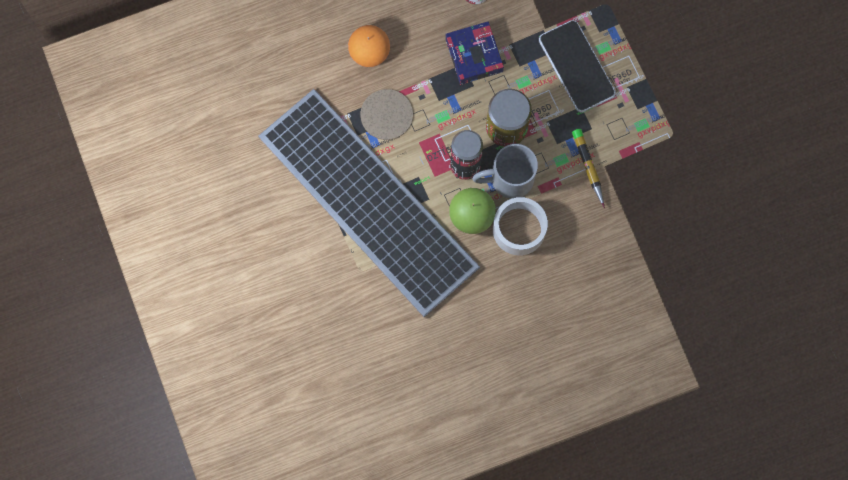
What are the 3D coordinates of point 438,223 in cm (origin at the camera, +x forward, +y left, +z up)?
(285.2, -2.5, 2.9)

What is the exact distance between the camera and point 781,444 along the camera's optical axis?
140.33 inches

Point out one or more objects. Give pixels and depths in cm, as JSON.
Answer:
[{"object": "mug", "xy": [511, 171], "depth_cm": 288.3}, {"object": "marker", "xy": [588, 164], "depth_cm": 287.4}]

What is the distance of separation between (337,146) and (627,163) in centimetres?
102.6

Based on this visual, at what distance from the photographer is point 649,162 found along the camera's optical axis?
370.6 cm

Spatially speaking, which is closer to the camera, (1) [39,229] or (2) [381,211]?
(2) [381,211]

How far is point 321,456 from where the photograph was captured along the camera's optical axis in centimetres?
277.5

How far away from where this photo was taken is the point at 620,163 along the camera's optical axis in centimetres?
370.5

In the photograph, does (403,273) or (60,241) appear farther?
(60,241)

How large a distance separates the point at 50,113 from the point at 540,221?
4.556 feet

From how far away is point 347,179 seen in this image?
286.7cm

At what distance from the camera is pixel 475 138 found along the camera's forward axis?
9.060ft

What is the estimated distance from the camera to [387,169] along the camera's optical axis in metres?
2.874

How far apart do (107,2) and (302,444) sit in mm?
947

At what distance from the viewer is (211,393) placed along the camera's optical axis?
279.9 cm

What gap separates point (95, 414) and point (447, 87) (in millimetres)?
1190

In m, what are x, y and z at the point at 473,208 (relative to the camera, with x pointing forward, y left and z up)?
(2.796, -0.084, 0.053)
